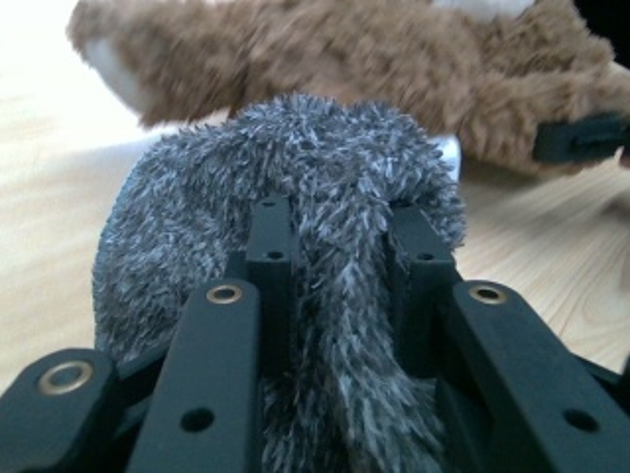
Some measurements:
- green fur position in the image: no green fur in this image
